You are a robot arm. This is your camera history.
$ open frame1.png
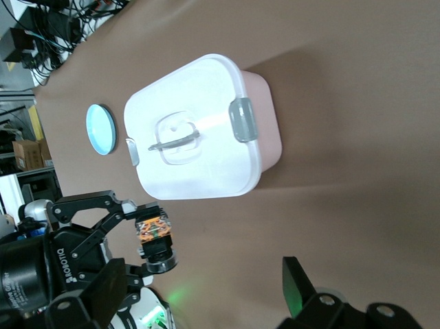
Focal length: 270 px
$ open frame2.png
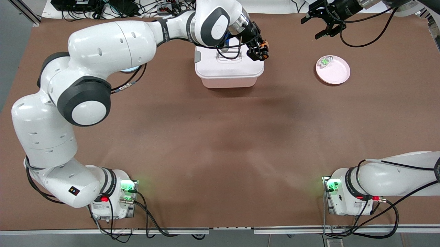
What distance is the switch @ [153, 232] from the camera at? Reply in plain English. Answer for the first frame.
Its depth is about 11.4 inches.
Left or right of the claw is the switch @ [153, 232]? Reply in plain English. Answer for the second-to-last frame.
Pretty sure it's left.
